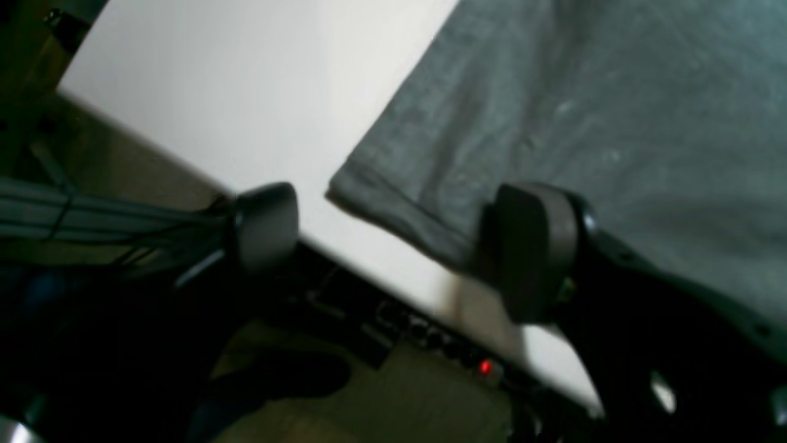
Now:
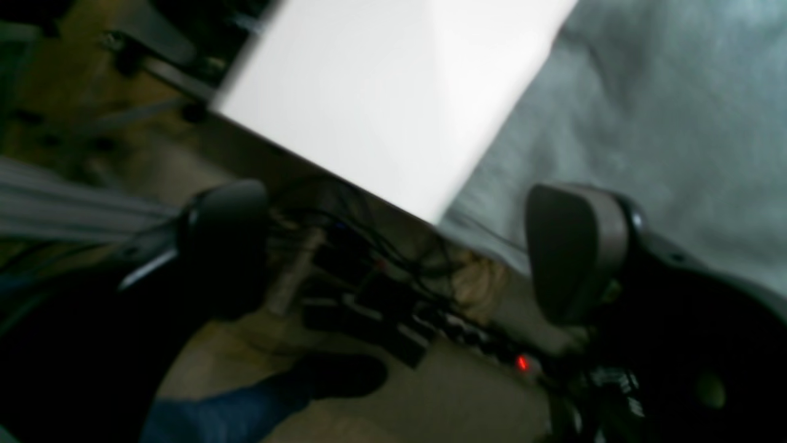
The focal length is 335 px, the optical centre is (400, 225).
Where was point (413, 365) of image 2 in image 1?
[376, 366]
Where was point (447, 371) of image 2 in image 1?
[411, 372]
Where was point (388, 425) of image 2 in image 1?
[349, 427]
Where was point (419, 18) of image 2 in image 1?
out of view
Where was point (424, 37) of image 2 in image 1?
out of view
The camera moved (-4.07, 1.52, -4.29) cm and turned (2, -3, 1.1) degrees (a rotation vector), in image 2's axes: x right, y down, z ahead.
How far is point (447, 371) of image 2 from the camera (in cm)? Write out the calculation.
Match in image 1: (411, 372)
Lens distortion: small
With the camera's turn undone = (411, 372) rotated by (-2, 3, -1.1) degrees = (432, 386)
Parallax in x = 432 − 447 = -15 px
Pixels from centre = 432 − 400 = 32 px
Depth = (focal length × move right − pixels from centre × move ahead) ÷ parallax = (335 × (-4.07) − 32 × (-4.29)) ÷ (-15) = (-1363.45 − (-137.28)) ÷ (-15) = -1226.17 ÷ (-15) = 81.7 cm
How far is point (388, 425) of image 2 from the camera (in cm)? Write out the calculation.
Match in image 1: (349, 427)
Lens distortion: small
With the camera's turn undone = (349, 427) rotated by (-2, 3, -1.1) degrees = (370, 443)
Parallax in x = 370 − 388 = -18 px
Pixels from centre = 370 − 400 = -30 px
Depth = (focal length × move right − pixels from centre × move ahead) ÷ parallax = (335 × (-4.07) − (-30) × (-4.29)) ÷ (-18) = (-1363.45 − 128.7) ÷ (-18) = -1492.15 ÷ (-18) = 82.9 cm
